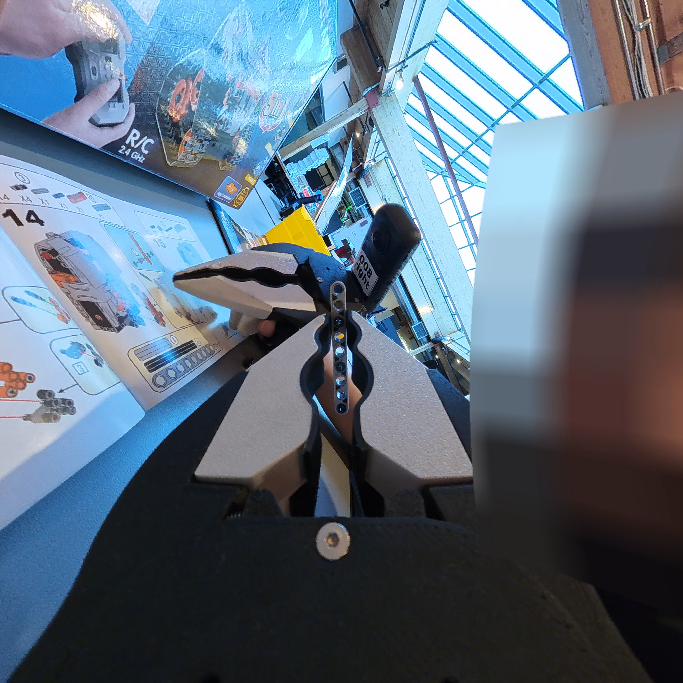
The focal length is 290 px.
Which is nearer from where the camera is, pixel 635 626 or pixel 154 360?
pixel 154 360

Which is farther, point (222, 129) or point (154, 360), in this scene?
point (222, 129)

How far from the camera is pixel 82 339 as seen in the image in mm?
112

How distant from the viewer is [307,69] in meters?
0.30

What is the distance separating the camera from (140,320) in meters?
0.15

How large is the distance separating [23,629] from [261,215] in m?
0.74

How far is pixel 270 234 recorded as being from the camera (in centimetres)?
60.9

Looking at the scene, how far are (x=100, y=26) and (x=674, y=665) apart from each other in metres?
0.43

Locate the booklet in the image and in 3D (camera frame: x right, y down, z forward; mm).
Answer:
(74, 295), at (-117, -20, 125)

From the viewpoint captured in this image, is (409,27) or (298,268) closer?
(298,268)

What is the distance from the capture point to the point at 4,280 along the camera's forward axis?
0.09 m

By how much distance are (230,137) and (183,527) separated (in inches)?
12.33

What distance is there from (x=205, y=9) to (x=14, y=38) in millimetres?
103

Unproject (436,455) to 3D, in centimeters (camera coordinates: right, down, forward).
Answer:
(2.3, 2.7, 6.8)

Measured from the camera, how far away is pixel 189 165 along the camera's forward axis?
240 mm

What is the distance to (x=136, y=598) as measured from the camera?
0.144 feet

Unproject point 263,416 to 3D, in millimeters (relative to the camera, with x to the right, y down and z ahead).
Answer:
(-22, 21, 79)

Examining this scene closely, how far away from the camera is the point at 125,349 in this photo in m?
0.14
